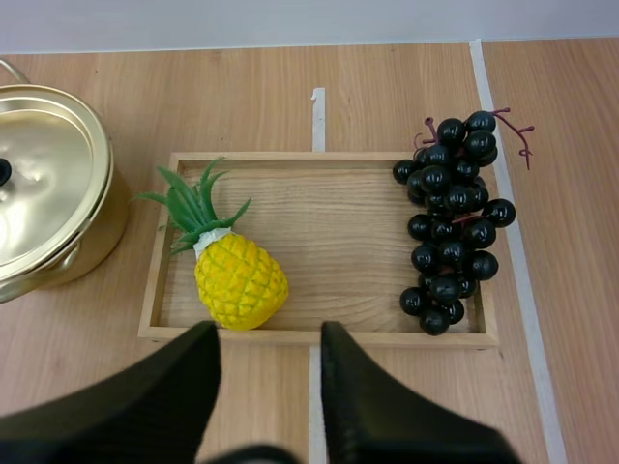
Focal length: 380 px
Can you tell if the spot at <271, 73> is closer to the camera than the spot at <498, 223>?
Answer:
Nope
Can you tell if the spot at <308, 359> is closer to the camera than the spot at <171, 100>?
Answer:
Yep
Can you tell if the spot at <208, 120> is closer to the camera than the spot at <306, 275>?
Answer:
Nope
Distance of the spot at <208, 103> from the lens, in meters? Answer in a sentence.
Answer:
The range from the camera to the spot at <208, 103> is 0.378 m.
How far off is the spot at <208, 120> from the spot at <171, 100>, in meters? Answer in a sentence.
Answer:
In the real scene, the spot at <171, 100> and the spot at <208, 120> are separated by 0.049 m, point to point.
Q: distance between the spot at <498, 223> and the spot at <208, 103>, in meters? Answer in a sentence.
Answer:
The segment joining the spot at <498, 223> and the spot at <208, 103> has a length of 0.292 m.
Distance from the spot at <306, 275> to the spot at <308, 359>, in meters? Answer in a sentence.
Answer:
As the crow flies, the spot at <308, 359> to the spot at <306, 275> is 0.064 m.
